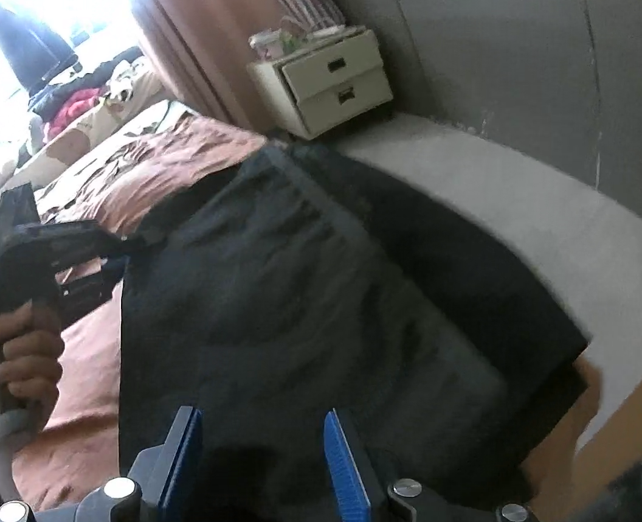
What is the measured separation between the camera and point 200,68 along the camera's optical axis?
112.3 cm

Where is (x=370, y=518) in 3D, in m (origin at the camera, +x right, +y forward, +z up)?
(0.011, 0.063, -0.049)

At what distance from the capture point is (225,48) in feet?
3.693

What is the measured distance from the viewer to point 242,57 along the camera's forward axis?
3.824ft

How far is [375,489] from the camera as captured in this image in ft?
0.232

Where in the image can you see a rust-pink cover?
[72,351]

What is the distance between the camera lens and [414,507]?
6.3 cm

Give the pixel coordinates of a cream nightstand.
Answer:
(327, 83)

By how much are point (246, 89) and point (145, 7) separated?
0.459 metres

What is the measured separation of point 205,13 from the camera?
1.039 m

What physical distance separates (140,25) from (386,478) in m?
1.335

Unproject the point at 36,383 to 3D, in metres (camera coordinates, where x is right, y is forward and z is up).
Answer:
(-0.177, 0.185, -0.071)

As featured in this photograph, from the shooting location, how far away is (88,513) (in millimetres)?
51

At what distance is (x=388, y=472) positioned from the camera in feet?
0.256
